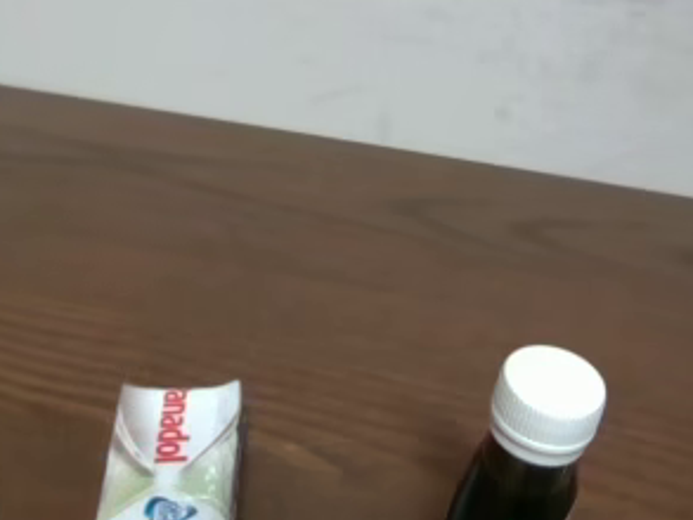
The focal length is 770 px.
Pixel (x=559, y=100) has a depth from the camera of 23.4 in.
For pixel (x=452, y=516) versus pixel (x=443, y=109), closer to the camera is pixel (x=452, y=516).
From the viewpoint of this photo, pixel (x=65, y=377) is 14.3 in away.
The camera depth at pixel (x=542, y=176) is 24.6 in.
Measured from the camera, pixel (x=159, y=459) is 11.0 in away.
